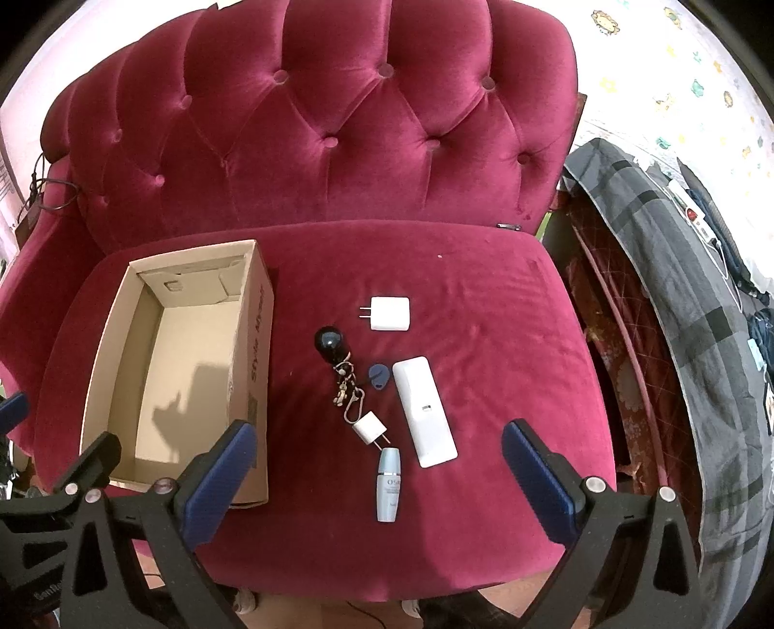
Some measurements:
Approaching the red armchair seat at (508, 338) to sweep it over to the small blue bottle at (390, 484): come at it from the left or right, in camera terms?
right

In the camera view, does sliding the red armchair seat at (508, 338) away from the blue key tag at (379, 375) mean moving it right or left?
right

Looking from the bottom of the picture upward, is the small white plug at (370, 428) seen later than the white charger at (390, 314)?
no

